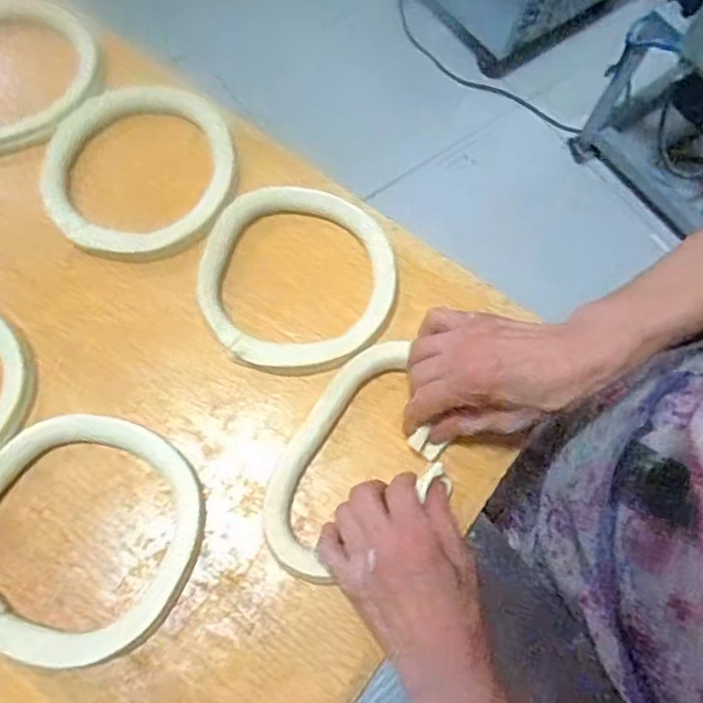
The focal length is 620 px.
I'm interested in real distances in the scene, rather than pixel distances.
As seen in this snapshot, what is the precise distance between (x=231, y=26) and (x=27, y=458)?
153.9cm

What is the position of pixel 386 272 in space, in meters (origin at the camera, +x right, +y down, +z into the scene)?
(0.028, -0.064, 0.504)

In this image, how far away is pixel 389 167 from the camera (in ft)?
5.606

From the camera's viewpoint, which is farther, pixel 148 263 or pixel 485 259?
pixel 485 259

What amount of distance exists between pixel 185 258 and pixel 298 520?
0.227 meters

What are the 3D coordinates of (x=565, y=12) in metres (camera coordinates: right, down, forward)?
(0.526, -0.835, 1.530)

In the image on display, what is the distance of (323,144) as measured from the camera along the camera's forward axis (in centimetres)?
172.5

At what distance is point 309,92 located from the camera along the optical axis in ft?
5.539

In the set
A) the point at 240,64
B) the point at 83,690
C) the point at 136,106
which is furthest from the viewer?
the point at 240,64

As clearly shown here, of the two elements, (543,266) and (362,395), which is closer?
(362,395)

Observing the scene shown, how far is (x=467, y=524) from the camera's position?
0.446 m

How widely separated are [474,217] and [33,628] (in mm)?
1551

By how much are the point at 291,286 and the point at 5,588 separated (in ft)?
0.973

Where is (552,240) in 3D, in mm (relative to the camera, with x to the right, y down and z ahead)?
(549, -304, 1702)

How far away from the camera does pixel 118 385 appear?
475 millimetres

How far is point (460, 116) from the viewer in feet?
5.444

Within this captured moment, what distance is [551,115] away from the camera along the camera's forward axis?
63.02 inches

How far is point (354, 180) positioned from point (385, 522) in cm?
146.4

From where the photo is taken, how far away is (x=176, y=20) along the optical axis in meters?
1.675

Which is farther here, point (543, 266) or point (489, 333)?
point (543, 266)

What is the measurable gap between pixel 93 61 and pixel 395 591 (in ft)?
1.719

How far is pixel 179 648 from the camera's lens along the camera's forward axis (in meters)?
0.410

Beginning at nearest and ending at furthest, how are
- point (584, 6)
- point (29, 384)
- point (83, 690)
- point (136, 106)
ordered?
point (83, 690) → point (29, 384) → point (136, 106) → point (584, 6)
